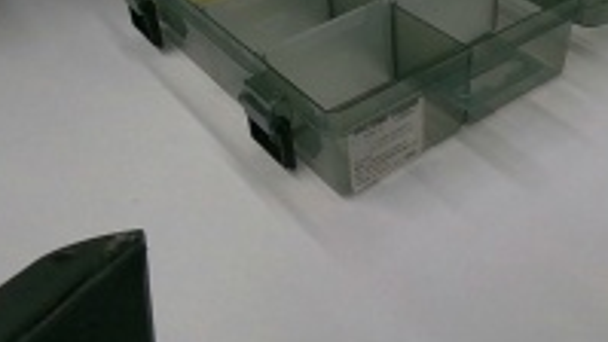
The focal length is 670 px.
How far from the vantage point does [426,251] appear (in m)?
0.23

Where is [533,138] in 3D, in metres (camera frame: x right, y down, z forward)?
(0.095, -0.013, 0.265)

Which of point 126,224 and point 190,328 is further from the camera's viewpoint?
point 126,224

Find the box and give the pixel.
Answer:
[355, 4]

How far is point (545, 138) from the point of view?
26.4cm

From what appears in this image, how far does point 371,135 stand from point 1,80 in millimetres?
202

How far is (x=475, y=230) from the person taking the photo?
0.23 meters

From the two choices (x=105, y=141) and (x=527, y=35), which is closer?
(x=527, y=35)

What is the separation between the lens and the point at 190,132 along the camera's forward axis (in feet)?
0.97

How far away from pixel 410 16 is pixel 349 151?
0.07 meters

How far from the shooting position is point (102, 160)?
0.956ft

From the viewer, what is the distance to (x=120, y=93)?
326 mm

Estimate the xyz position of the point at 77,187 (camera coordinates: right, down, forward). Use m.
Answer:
(-0.088, 0.007, 0.281)

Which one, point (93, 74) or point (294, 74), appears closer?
point (294, 74)

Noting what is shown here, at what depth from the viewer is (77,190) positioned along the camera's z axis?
0.28 m

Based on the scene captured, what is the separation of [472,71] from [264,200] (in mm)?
94

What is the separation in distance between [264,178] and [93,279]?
188 mm

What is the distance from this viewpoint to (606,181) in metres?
0.24
